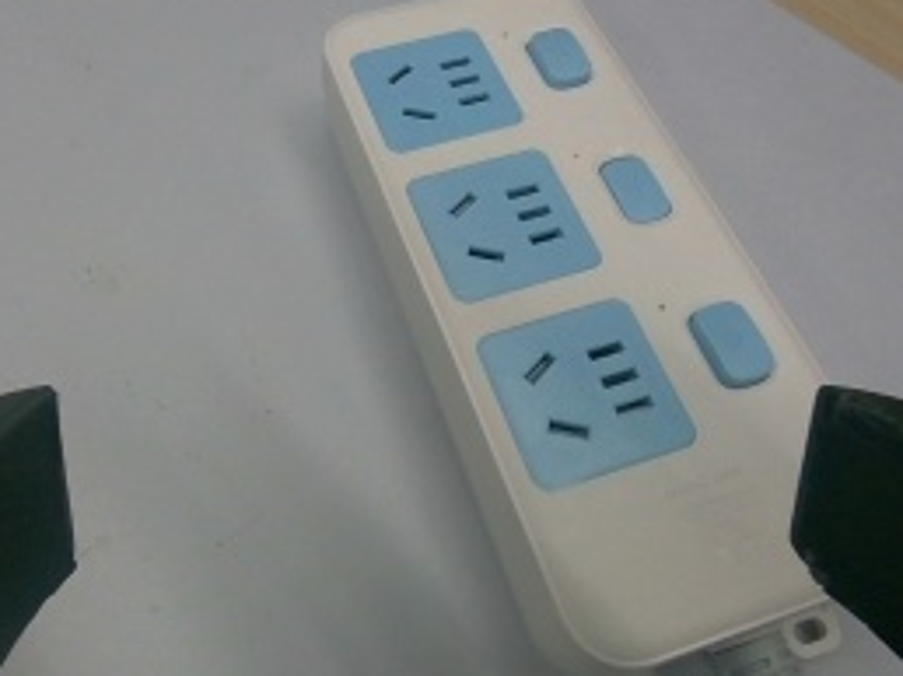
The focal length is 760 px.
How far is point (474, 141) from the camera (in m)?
0.178
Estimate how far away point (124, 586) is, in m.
0.161
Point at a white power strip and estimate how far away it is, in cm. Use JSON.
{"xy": [624, 373], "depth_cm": 15.2}
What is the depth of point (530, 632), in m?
0.150
